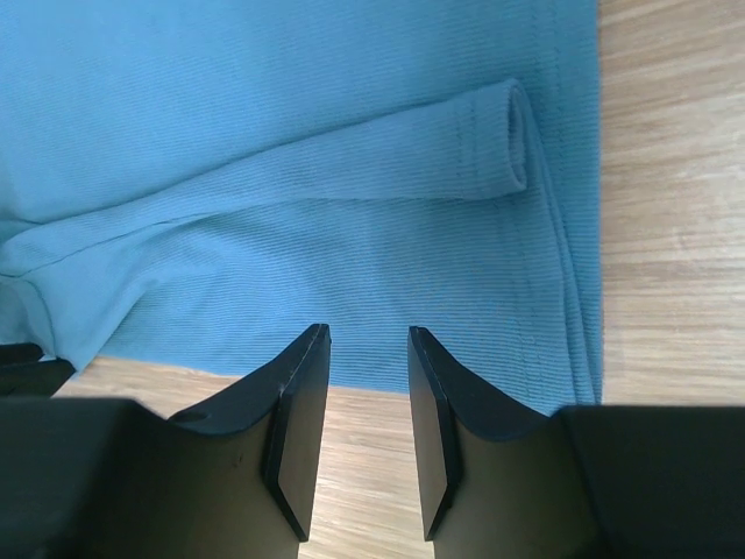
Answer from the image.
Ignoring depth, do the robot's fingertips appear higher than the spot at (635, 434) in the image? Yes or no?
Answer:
Yes.
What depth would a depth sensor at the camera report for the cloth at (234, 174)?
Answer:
201 millimeters.
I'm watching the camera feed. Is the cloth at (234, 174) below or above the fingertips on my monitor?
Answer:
Above.
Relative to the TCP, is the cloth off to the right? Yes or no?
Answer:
No.
